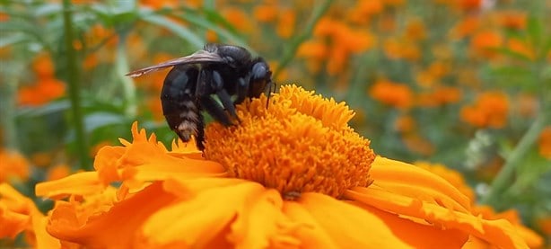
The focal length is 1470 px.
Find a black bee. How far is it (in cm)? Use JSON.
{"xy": [207, 84], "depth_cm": 17.2}
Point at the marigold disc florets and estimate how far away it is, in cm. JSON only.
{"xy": [292, 145], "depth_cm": 16.2}
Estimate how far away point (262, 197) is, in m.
0.15
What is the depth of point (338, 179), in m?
0.16
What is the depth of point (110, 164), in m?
0.16
